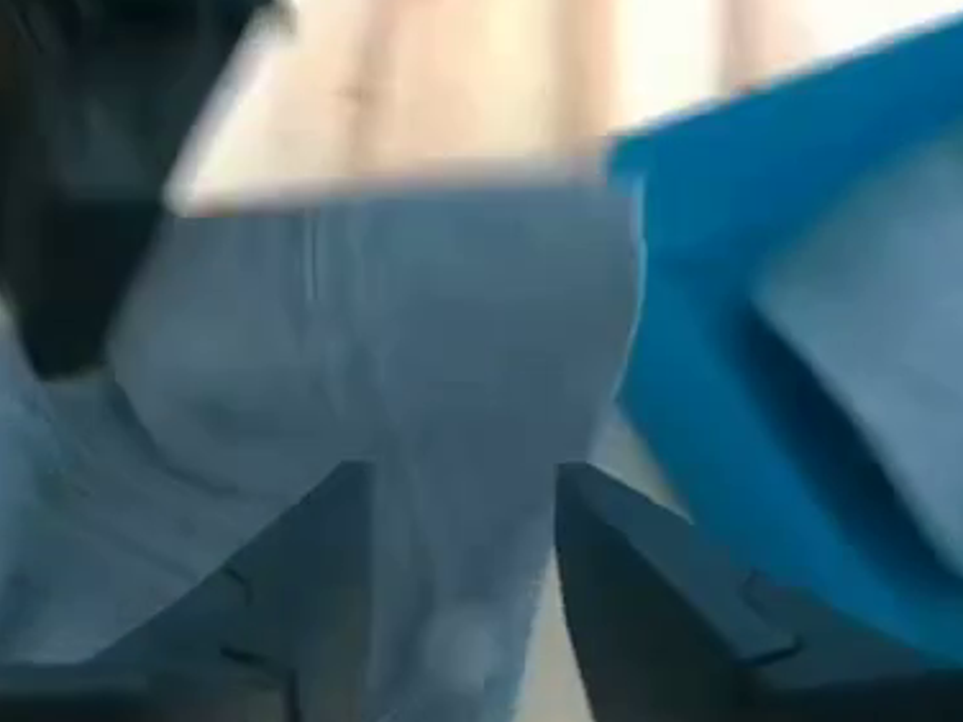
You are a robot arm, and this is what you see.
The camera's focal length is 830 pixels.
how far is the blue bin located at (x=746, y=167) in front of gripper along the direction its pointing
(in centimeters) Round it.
19 cm
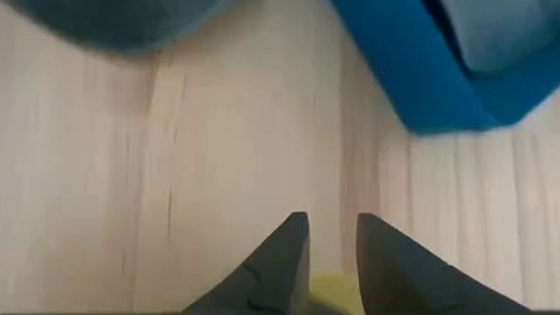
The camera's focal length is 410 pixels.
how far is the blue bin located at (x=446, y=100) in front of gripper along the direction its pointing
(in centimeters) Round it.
12 cm
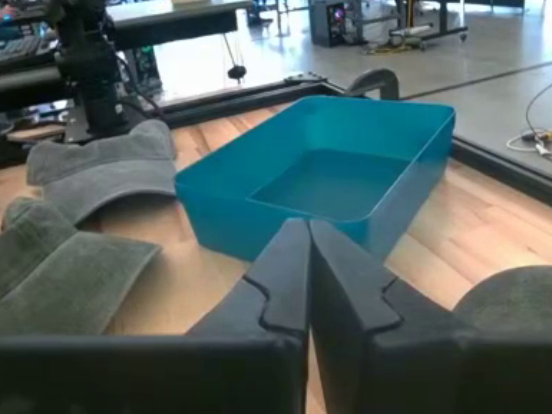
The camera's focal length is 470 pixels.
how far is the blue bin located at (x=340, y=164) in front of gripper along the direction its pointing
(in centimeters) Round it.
42 cm
